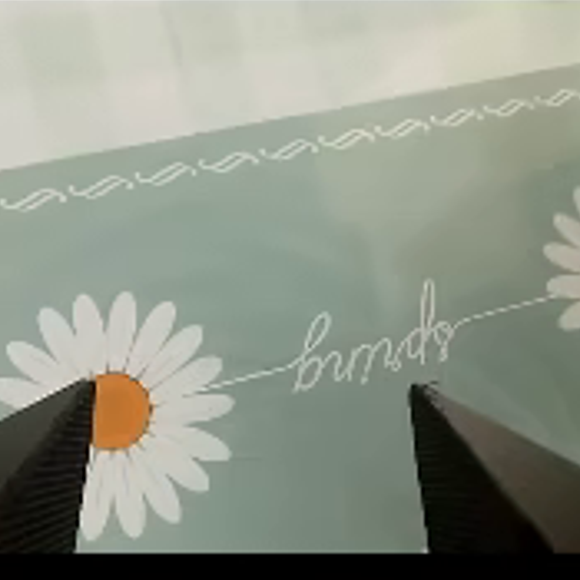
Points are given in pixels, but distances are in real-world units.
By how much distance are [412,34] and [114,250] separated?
0.699 ft

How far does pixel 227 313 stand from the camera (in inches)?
16.20

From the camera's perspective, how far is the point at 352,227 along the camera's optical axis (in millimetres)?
436

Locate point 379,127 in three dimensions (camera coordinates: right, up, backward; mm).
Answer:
(50, 91, -449)

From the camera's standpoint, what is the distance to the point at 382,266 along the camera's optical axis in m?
0.436

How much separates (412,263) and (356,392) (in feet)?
0.258

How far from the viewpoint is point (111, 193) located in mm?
408

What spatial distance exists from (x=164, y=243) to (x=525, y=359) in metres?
0.208

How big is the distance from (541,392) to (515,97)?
0.565 ft

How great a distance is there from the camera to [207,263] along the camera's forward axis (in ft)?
1.357

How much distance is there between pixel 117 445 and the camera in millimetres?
386

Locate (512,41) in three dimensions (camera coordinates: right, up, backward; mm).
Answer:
(132, 148, -477)

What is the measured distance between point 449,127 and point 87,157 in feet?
0.667

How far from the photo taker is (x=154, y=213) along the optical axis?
0.411m

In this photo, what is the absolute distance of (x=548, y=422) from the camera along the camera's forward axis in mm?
443

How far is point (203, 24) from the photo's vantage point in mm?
433

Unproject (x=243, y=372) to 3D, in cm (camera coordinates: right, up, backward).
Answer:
(-2.4, -4.3, -40.8)

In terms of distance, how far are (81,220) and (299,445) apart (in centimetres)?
16.0
